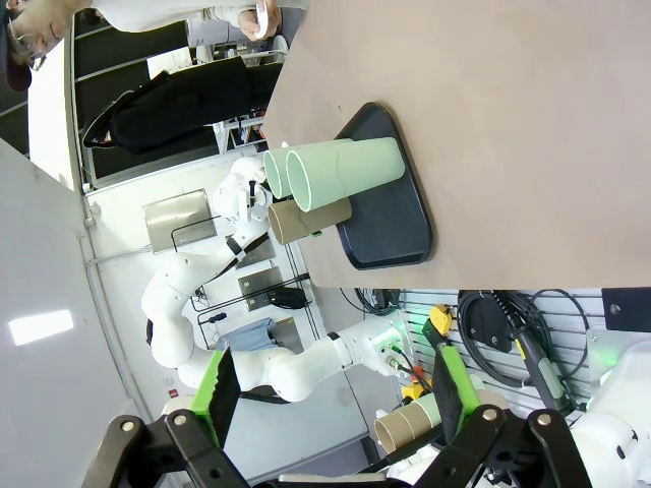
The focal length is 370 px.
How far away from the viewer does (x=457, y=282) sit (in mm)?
501

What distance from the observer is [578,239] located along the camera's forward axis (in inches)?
11.61

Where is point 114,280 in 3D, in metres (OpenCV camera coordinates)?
(-2.364, 0.296, 3.645)

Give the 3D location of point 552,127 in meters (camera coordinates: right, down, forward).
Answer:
(0.208, -0.116, 0.283)

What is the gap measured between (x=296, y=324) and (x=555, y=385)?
3.854 meters

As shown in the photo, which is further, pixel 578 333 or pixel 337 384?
pixel 337 384

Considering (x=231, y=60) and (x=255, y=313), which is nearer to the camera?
(x=231, y=60)

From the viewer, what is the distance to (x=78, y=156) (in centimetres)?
359.7

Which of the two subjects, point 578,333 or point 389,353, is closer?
point 578,333

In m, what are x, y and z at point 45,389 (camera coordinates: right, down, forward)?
(-1.861, 0.901, 1.812)

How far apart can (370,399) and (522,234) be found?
13.767 feet

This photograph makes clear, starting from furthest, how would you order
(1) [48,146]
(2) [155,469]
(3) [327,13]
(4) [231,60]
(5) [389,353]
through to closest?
(1) [48,146]
(4) [231,60]
(5) [389,353]
(3) [327,13]
(2) [155,469]

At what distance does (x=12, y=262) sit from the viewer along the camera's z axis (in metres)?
1.859

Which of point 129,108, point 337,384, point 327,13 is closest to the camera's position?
point 327,13

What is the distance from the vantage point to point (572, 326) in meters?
0.478

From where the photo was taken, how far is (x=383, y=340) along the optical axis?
1.005 meters

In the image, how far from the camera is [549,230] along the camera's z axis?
1.068ft

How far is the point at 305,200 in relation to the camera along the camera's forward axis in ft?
1.716

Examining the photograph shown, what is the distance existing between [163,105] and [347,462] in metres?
4.666

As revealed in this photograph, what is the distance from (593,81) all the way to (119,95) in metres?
4.797

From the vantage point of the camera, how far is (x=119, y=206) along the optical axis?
376.5 cm

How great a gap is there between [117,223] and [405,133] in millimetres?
4087

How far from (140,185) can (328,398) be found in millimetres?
3433
